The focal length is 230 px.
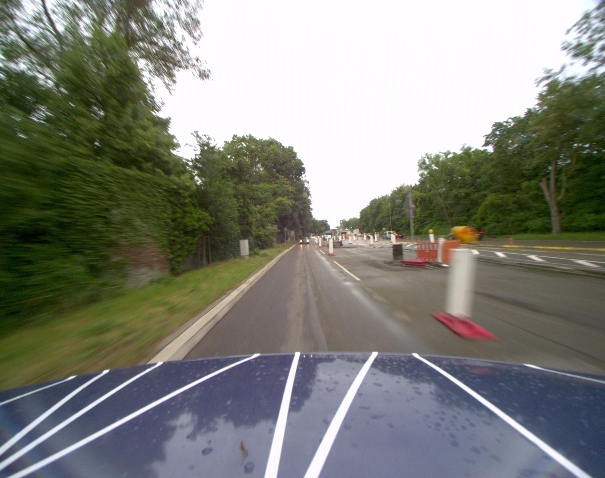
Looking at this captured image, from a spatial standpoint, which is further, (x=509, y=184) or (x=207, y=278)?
(x=509, y=184)

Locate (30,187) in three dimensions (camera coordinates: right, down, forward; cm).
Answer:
(-572, -109, 468)

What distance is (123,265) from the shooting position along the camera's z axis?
7.47 metres

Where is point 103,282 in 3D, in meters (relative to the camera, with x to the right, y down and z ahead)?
(-6.15, 1.33, 6.94)

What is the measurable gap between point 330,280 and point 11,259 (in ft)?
28.4

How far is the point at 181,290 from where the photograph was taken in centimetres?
675

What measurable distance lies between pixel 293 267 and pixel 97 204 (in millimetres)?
8172

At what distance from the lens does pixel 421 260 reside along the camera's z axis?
38.8 ft

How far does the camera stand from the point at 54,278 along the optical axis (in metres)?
5.34

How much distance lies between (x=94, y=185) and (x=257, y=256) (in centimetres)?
1150

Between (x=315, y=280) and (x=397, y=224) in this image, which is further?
(x=397, y=224)

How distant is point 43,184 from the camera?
4.57 m

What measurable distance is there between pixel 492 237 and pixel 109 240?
1495 inches

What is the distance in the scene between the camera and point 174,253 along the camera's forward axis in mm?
9791

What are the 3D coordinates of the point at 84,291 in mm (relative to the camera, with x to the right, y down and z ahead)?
(-5618, 1354, 5788)

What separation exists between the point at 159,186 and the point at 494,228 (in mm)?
36995

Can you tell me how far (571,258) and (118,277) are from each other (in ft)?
61.4

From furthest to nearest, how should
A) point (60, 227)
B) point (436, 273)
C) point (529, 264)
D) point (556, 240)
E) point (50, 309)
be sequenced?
point (556, 240), point (529, 264), point (436, 273), point (60, 227), point (50, 309)

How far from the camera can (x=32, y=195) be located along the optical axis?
14.4ft

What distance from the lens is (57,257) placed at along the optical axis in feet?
20.1

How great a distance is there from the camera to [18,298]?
492 centimetres

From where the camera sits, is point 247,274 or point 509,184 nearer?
point 247,274

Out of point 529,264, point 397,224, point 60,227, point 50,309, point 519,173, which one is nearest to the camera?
point 50,309
